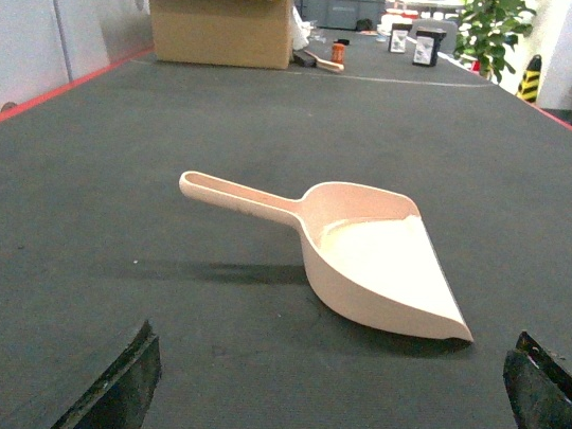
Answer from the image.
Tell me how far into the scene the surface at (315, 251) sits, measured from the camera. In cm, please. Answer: 37.5 centimetres
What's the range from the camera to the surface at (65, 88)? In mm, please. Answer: 1141 millimetres
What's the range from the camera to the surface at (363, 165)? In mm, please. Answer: 744 millimetres
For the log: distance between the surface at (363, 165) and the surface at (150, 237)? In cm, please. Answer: 39.6 centimetres
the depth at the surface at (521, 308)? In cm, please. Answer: 40.8 centimetres
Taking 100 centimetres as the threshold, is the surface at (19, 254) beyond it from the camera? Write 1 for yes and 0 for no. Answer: 0
